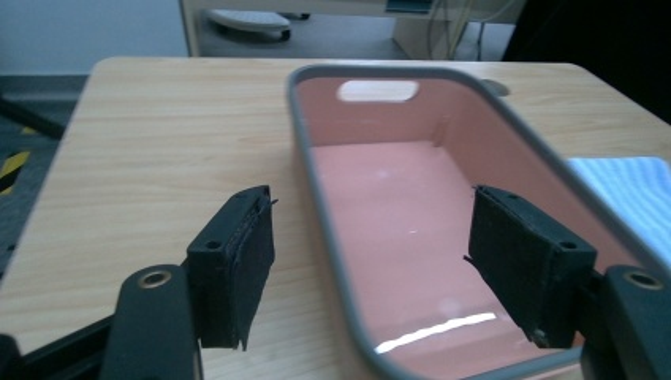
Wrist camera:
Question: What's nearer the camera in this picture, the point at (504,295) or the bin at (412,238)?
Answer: The point at (504,295)

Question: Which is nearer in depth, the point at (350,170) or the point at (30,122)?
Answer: The point at (350,170)

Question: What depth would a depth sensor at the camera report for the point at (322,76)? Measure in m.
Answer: 0.314 m

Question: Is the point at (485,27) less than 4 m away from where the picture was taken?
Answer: Yes

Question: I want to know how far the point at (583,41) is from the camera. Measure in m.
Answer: 1.212 m

